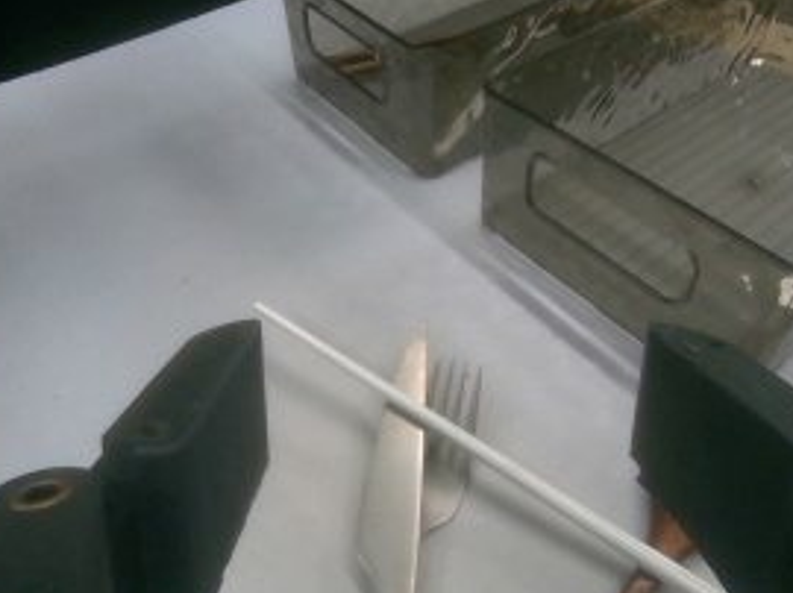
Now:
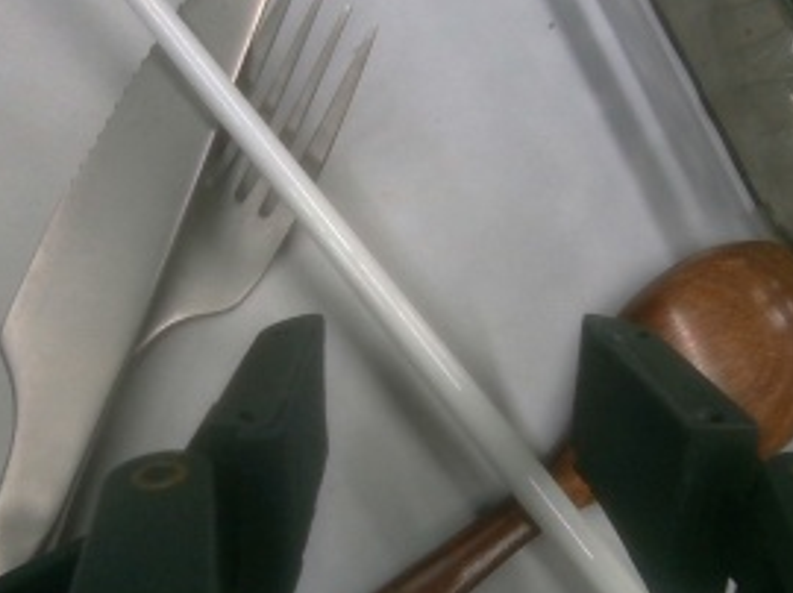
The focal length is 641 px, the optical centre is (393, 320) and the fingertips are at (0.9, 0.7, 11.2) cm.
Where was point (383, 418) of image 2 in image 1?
[551, 551]
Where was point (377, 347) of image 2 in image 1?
[533, 515]
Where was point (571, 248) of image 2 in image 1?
[611, 437]
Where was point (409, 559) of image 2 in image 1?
out of view
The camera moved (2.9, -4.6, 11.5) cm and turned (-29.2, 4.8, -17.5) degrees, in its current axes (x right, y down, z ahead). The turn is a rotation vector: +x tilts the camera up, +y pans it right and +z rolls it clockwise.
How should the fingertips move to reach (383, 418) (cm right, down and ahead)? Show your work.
In image 1: (551, 551)
Lens distortion: small
With the camera's turn undone = (551, 551) rotated by (29.2, -4.8, 17.5) degrees = (464, 244)
Parallax in y = 244 − 418 = -174 px
Pixels from centre = 244 − 320 = -76 px
Depth = (focal length × move down − pixels from centre × move ahead) / parallax = (641 × (-4.6) − (-76) × 11.5) / (-174) = (-2948.6 − (-874)) / (-174) = -2074.6 / (-174) = 11.9 cm
Right of the camera = (x − centre x) × depth / focal length = (383 − 393) × 11.9 / 641 = -0.2 cm
Down from the camera = (y − centre y) × depth / focal length = (418 − 320) × 11.9 / 641 = 1.8 cm
Offset = (right, down, depth) − fingertips = (-0.2, 1.8, 11.9) − (0.9, 0.7, 11.2) = (-1.1, 1.1, 0.7) cm
Between the fingers? maybe
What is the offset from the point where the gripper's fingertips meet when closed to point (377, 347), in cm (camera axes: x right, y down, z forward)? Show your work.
In image 1: (533, 515)
Lens distortion: small
With the camera's turn undone = (533, 515) rotated by (29.2, -4.8, 17.5) degrees = (461, 209)
Parallax in y = 209 − 347 = -138 px
Pixels from centre = 209 − 320 = -111 px
Depth = (focal length × move down − pixels from centre × move ahead) / parallax = (641 × (-4.6) − (-111) × 11.5) / (-138) = (-2948.6 − (-1276.5)) / (-138) = -1672.1 / (-138) = 12.1 cm
Right of the camera = (x − centre x) × depth / focal length = (377 − 393) × 12.1 / 641 = -0.3 cm
Down from the camera = (y − centre y) × depth / focal length = (347 − 320) × 12.1 / 641 = 0.5 cm
Offset = (right, down, depth) − fingertips = (-0.3, 0.5, 12.1) − (0.9, 0.7, 11.2) = (-1.2, -0.2, 0.9) cm
Between the fingers? maybe
